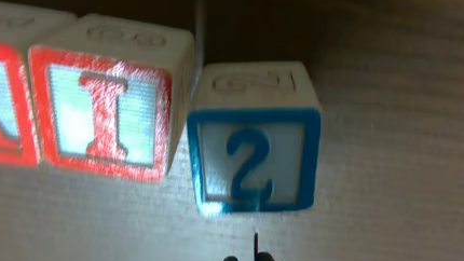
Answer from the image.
If a robot used the cube near (113, 65)'s position as its estimate of where the block near (255, 114) is, which way would that estimate be off in the image, right or left? Return JSON.
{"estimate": "left"}

Panning a tight window horizontally from the cube near (113, 65) toward the block near (255, 114): is that a pan to the right or left? Return JSON.
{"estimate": "right"}

